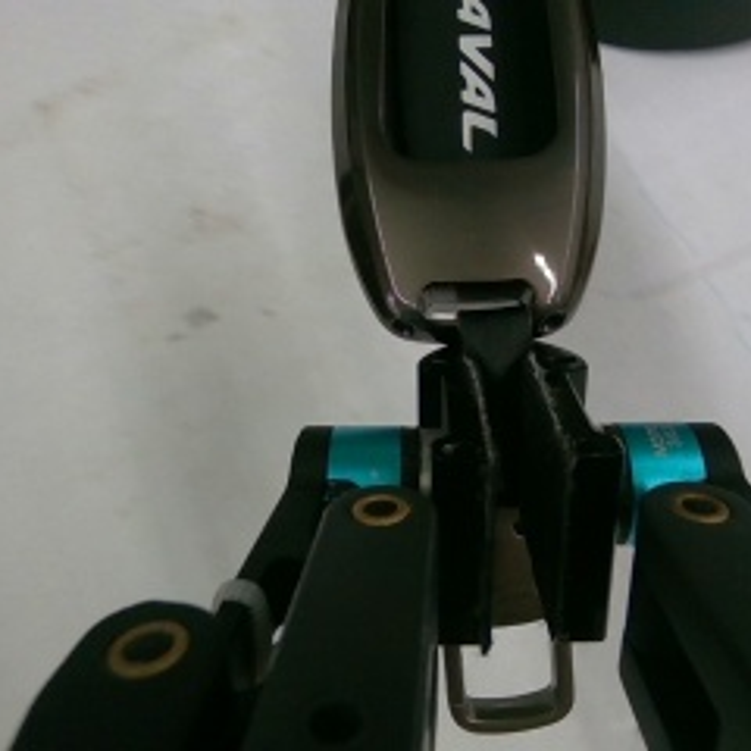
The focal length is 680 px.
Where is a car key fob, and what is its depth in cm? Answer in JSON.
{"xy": [467, 129], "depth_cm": 9.1}
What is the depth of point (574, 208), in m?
0.092
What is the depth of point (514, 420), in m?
0.090
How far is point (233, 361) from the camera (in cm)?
20.2
